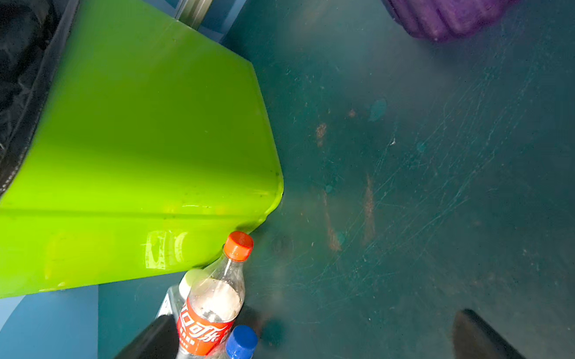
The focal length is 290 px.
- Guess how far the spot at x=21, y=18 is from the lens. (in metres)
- 0.204 metres
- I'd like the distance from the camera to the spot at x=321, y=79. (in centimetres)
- 31.7 centimetres
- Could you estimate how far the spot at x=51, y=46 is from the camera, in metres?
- 0.218 metres
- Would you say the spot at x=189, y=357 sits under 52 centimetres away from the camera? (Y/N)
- Y
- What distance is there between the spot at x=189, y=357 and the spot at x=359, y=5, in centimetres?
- 40.5 centimetres
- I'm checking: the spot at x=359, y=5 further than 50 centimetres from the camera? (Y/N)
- N
